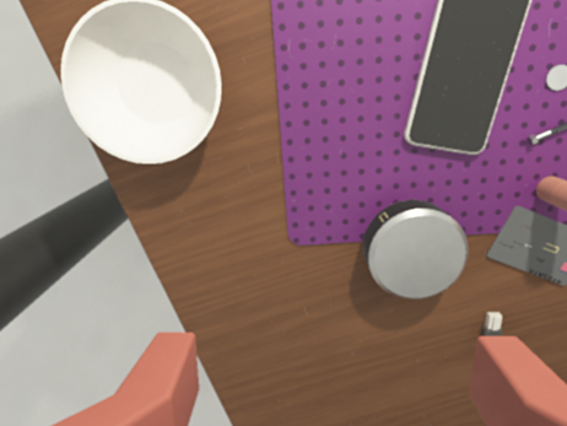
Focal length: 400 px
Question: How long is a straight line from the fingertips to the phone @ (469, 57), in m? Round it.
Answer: I'd put it at 0.30 m.

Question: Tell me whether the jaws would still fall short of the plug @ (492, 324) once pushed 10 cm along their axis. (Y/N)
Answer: Y.

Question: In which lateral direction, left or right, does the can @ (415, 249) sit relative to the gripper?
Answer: Right, as far as I can tell.

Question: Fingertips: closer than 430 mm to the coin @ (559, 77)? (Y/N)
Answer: Y.

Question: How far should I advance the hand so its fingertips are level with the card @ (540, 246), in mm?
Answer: Something like 271 mm.

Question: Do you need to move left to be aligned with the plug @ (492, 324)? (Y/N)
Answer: N.

